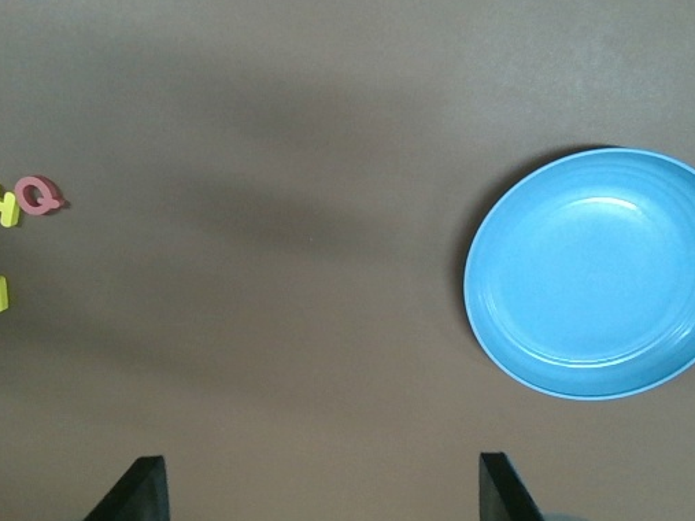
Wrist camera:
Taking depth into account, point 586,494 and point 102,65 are 54 centimetres apart.
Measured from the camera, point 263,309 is 45 centimetres away.
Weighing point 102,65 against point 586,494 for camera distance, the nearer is point 102,65.
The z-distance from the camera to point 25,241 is 46 centimetres.
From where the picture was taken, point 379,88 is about 39 centimetres away.
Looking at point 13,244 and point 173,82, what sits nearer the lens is point 173,82.
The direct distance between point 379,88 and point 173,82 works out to 16 centimetres.
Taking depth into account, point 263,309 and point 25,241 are 22 centimetres apart.
